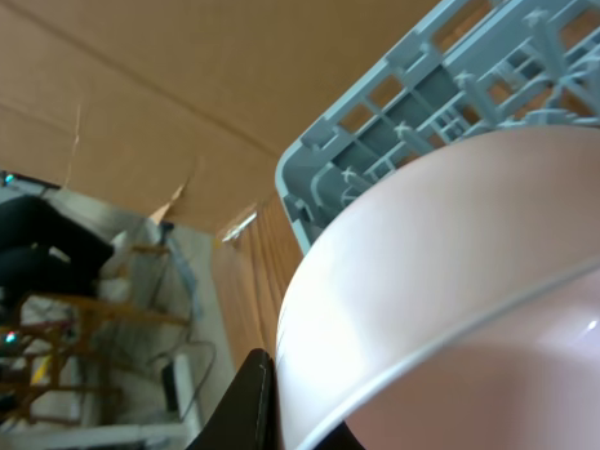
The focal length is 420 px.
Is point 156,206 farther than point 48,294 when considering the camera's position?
No

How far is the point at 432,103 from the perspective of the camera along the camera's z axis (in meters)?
0.366

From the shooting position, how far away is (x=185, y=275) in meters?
2.008

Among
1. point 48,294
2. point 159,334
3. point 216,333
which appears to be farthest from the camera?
point 159,334

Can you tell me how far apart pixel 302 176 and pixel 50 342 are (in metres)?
2.080

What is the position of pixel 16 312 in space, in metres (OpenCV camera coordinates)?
(-1.008, 0.311, 1.427)

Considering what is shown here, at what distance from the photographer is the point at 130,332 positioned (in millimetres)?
2185

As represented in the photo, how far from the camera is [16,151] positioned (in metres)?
0.357

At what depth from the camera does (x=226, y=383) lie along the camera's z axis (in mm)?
1638

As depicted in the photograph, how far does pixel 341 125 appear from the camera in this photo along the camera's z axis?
369 millimetres

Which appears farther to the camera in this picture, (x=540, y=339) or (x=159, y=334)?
(x=159, y=334)

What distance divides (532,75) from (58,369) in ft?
8.118

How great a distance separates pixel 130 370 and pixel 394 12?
2172 millimetres

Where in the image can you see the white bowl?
(485, 250)

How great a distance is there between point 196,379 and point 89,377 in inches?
32.94

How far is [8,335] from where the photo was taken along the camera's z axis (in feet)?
4.056

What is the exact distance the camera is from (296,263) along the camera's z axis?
47.3 cm

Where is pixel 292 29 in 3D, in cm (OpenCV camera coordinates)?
(-0.7, -17.3, 36.9)
